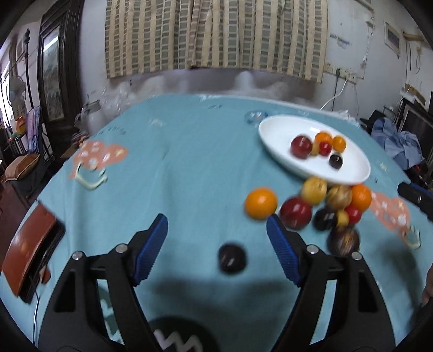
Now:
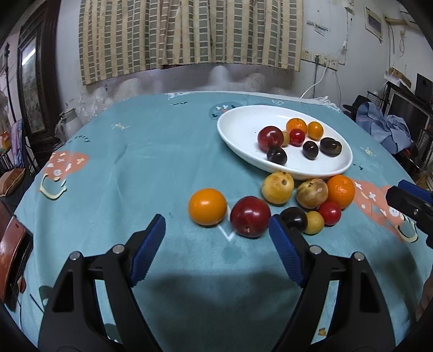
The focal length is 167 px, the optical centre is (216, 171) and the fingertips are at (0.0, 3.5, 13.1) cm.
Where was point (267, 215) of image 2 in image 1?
[310, 213]
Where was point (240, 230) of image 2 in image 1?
[288, 225]
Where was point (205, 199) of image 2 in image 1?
[262, 196]
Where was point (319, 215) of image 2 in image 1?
[345, 215]
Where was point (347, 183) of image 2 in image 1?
[366, 192]
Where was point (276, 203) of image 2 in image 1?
[312, 204]
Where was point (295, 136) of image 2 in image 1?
[324, 148]
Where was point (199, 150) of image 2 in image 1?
[240, 152]
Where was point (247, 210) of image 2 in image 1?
[295, 207]
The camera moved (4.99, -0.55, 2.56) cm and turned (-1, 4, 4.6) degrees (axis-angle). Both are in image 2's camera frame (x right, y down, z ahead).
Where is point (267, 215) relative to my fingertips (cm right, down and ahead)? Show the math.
Match in image 1: (310, 213)
Lens distortion: too large to triangulate
Depth ≈ 14.2 cm
Right of the camera ≈ 4.6 cm
Down from the camera ≈ 4.0 cm
From the fingertips = (right, down, depth) − fingertips = (4.6, 4.0, 14.2) − (0.0, 3.5, 13.1) = (4.6, 0.5, 1.1) cm
Would closing now pinch that exact spot? maybe
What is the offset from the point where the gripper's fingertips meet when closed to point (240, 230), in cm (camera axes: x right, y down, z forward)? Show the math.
Match in image 1: (288, 225)
Lens distortion: too large to triangulate
Depth ≈ 14.7 cm
Right of the camera ≈ 2.2 cm
Down from the camera ≈ 5.4 cm
From the fingertips = (right, down, depth) − fingertips = (2.2, 5.4, 14.7) − (0.0, 3.5, 13.1) = (2.2, 1.9, 1.6) cm
Would closing now pinch that exact spot? no
